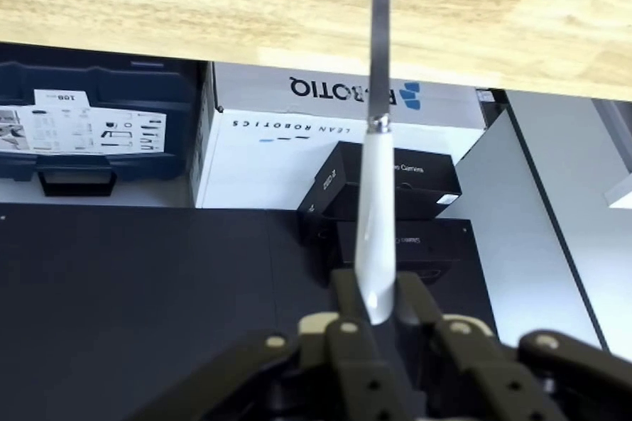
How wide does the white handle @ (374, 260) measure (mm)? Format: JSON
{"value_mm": 11}
